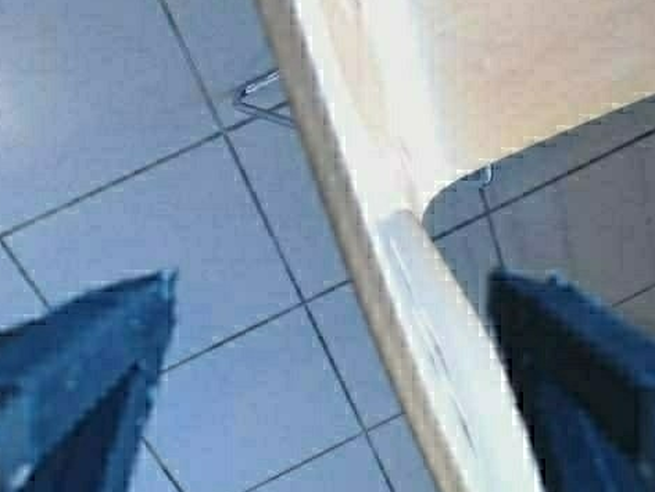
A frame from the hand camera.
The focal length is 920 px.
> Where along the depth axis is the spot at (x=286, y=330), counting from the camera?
118.4 cm
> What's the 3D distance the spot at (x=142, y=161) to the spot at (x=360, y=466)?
60.1 cm
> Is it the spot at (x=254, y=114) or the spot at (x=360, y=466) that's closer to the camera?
the spot at (x=254, y=114)
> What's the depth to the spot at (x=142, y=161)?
100.5 cm
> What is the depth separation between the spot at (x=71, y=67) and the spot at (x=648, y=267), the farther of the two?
36.8 cm
